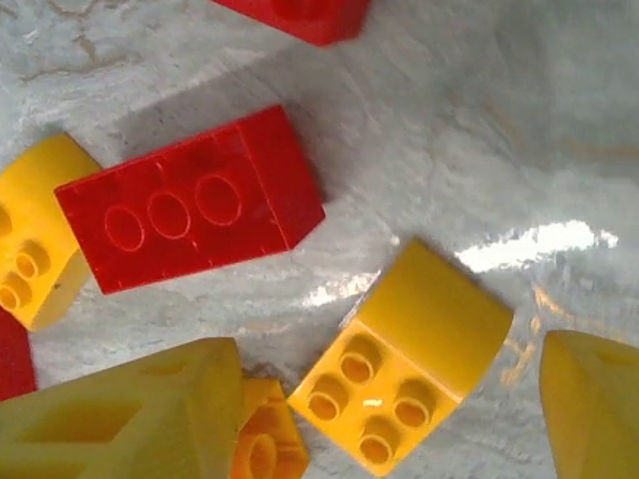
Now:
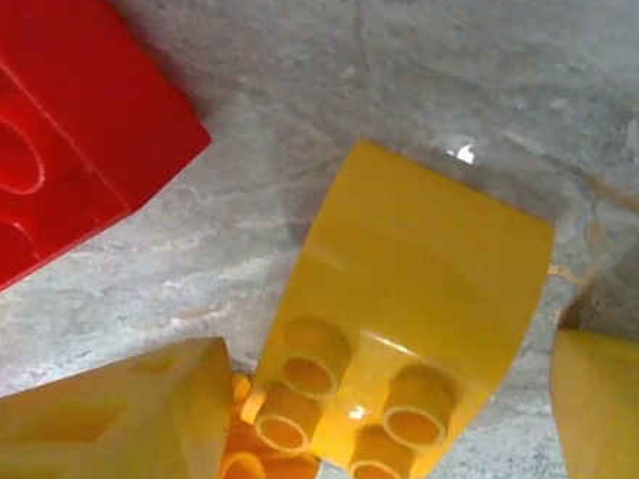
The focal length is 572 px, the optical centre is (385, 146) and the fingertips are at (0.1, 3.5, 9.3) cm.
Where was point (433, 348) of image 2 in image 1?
[431, 369]
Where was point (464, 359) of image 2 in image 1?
[447, 380]
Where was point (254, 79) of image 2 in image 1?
[360, 189]
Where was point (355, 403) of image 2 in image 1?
[374, 395]
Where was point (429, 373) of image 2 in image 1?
[427, 383]
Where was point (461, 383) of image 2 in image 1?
[443, 395]
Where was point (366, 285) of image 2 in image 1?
[402, 323]
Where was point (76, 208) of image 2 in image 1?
[247, 240]
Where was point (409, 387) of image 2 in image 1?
[413, 388]
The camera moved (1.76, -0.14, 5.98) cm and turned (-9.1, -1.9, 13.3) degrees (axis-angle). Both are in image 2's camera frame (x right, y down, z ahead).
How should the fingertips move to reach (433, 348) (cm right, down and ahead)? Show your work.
Match in image 1: (431, 369)
Lens distortion: small
Corrected for the turn = (431, 369) rotated by (9.1, 1.9, -13.3) degrees = (485, 253)
Disparity in y = 253 - 348 = -95 px
Pixels from centre = 253 - 146 = 107 px
Depth = (focal length · move down - pixels from centre · move ahead) / disparity = (572 · (-0.14) - 107 · 5.98) / (-95) = (-80.08 - 639.86) / (-95) = -719.94 / (-95) = 7.6 cm
Right of the camera = (x - centre x) · depth / focal length = (433 - 385) · 7.6 / 572 = 0.6 cm
Down from the camera = (y - centre y) · depth / focal length = (348 - 146) · 7.6 / 572 = 2.7 cm
Offset = (right, down, depth) - fingertips = (0.6, 2.7, 7.6) - (0.1, 3.5, 9.3) = (0.5, -0.8, -1.7) cm
Between the fingers? maybe
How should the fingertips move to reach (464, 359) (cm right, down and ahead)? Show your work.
Match in image 1: (447, 380)
Lens distortion: small
Corrected for the turn = (447, 380) rotated by (9.1, 1.9, -13.3) degrees = (503, 260)
Disparity in y = 260 - 359 = -99 px
Pixels from centre = 260 - 146 = 114 px
Depth = (focal length · move down - pixels from centre · move ahead) / disparity = (572 · (-0.14) - 114 · 5.98) / (-99) = (-80.08 - 681.72) / (-99) = -761.8 / (-99) = 7.7 cm
Right of the camera = (x - centre x) · depth / focal length = (464 - 385) · 7.7 / 572 = 1.1 cm
Down from the camera = (y - centre y) · depth / focal length = (359 - 146) · 7.7 / 572 = 2.9 cm
Offset = (right, down, depth) - fingertips = (1.1, 2.9, 7.7) - (0.1, 3.5, 9.3) = (1.0, -0.6, -1.6) cm
Between the fingers? maybe
